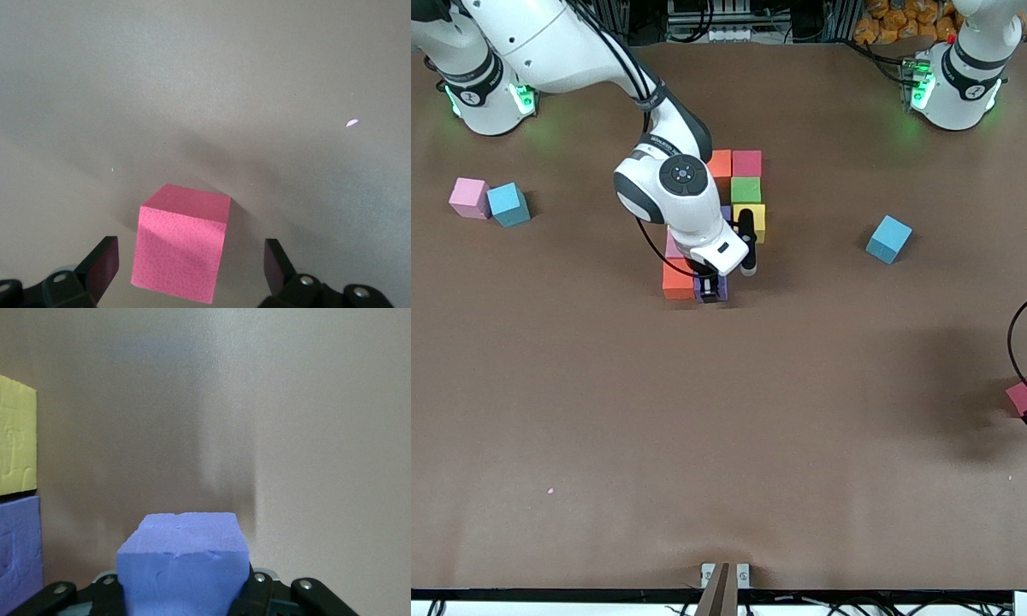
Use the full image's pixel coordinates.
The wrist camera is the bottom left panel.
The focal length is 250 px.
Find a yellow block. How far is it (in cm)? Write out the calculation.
Pixel: (16, 439)
Opposite edges: (18, 381), (18, 492)
Size in pixels = 492 - 381 = 111 px
True size: about 6.5 cm
Depth = focal length * true size / size in pixels = 250 * 6.5 / 111 = 14.6 cm
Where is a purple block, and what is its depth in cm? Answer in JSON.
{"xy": [183, 565], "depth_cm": 10.7}
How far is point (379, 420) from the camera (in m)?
0.180
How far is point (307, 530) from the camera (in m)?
0.178
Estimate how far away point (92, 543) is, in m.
0.167
